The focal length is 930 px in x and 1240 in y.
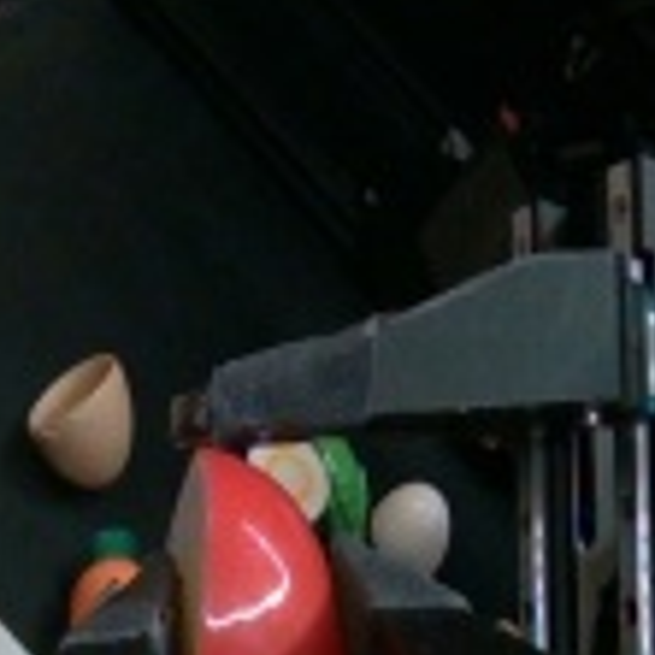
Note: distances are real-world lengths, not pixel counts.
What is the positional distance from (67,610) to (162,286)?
0.521 ft

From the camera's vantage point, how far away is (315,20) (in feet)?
2.190

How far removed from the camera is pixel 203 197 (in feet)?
1.698

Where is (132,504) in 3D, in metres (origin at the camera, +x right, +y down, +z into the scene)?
(-0.080, 0.054, 0.372)

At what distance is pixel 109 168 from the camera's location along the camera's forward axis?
1.591 ft

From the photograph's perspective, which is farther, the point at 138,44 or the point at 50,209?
the point at 138,44

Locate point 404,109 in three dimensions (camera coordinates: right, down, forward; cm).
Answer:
(4.9, -10.8, 65.1)

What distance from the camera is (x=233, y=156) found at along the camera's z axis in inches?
21.92

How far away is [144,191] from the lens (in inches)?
19.30

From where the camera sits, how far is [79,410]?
13.48 inches

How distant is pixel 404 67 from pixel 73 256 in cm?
30.5

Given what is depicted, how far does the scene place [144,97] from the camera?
538mm

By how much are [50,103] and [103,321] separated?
4.52 inches

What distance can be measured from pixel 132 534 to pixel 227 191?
0.682ft

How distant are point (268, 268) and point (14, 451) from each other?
19.4cm

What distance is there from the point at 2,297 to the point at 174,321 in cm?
8.6

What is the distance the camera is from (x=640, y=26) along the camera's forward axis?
18.86 inches

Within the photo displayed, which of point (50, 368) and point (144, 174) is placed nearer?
point (50, 368)

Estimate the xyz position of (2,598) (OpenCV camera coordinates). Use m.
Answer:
(-0.116, 0.072, 0.316)

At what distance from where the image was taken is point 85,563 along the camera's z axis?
344mm
